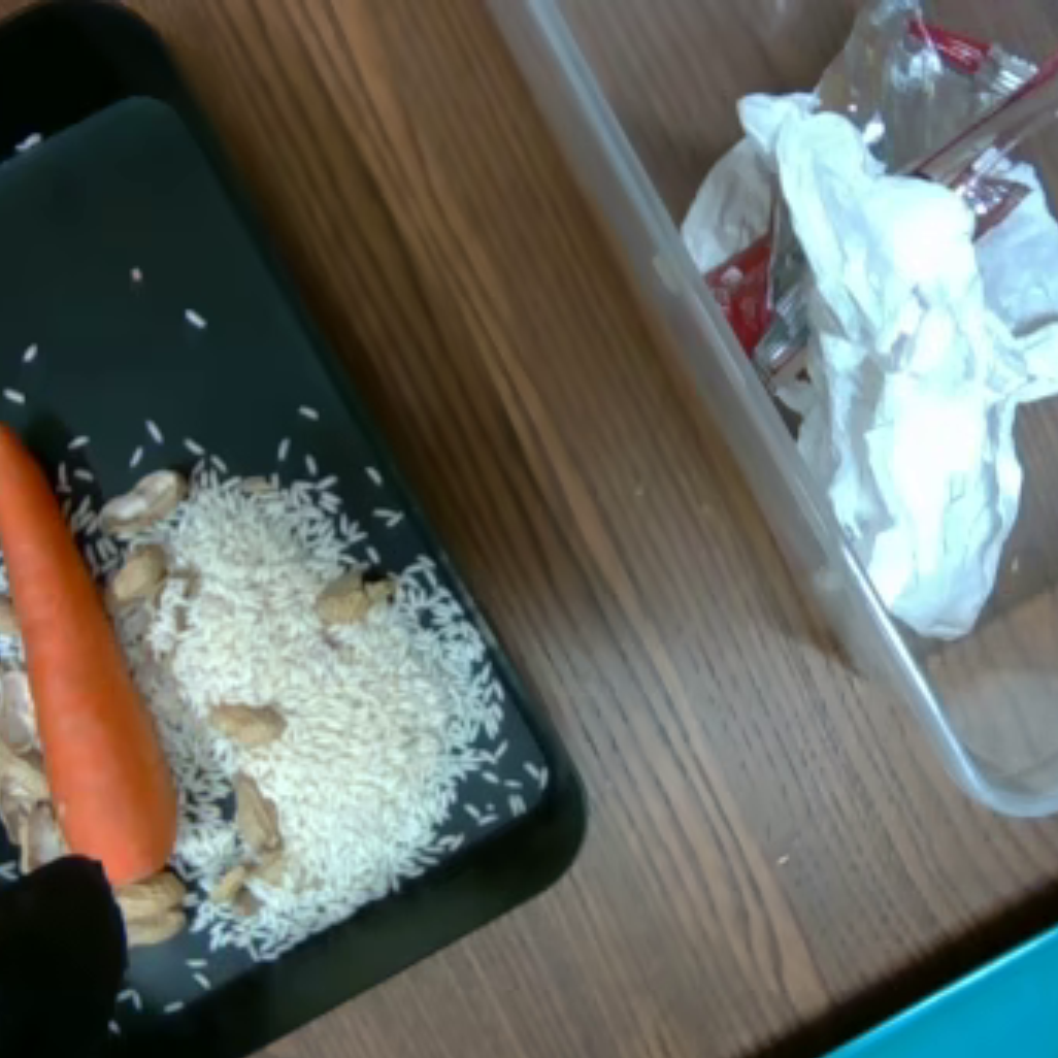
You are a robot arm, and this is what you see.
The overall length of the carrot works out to 13.4 cm.
